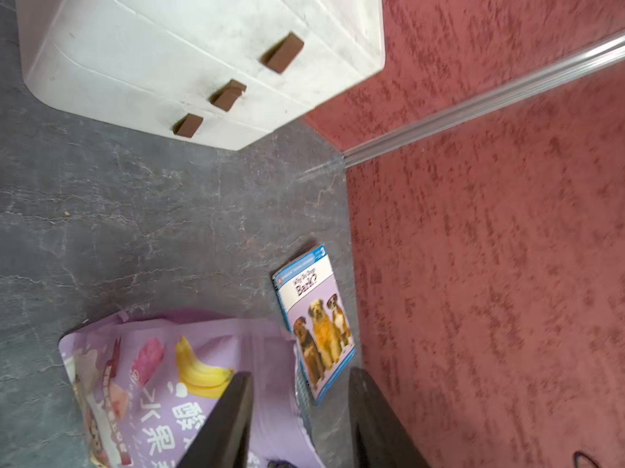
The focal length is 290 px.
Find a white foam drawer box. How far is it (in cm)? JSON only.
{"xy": [142, 47], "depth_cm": 22.7}
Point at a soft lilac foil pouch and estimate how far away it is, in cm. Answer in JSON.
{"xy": [145, 409], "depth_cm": 17.7}
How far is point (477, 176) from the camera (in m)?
0.650
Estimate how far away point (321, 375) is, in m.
0.518
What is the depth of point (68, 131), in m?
0.284
